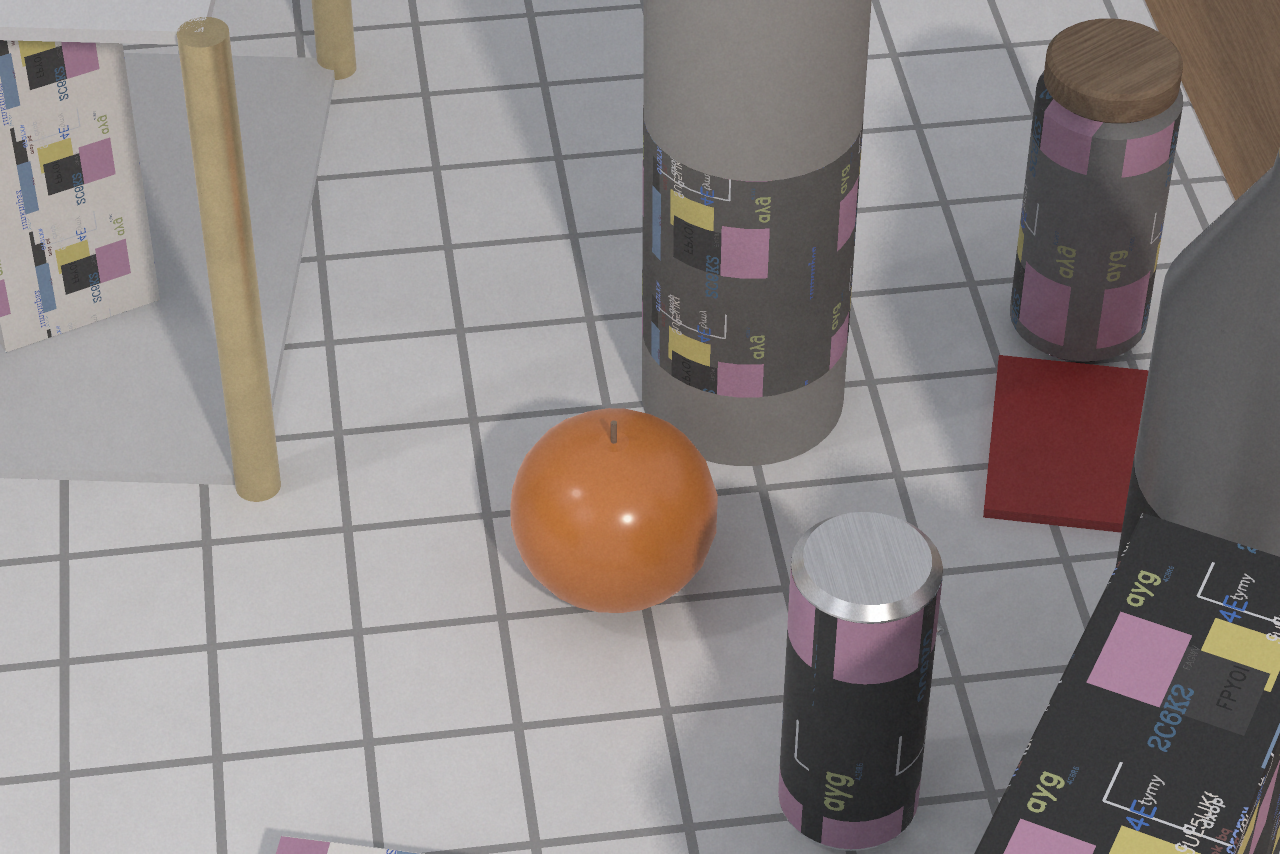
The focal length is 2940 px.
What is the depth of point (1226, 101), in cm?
259.7
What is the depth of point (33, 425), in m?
1.26
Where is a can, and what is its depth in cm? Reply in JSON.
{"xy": [857, 678], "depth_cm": 103.0}
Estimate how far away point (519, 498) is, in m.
1.16
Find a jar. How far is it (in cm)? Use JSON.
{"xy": [1096, 189], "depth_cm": 122.3}
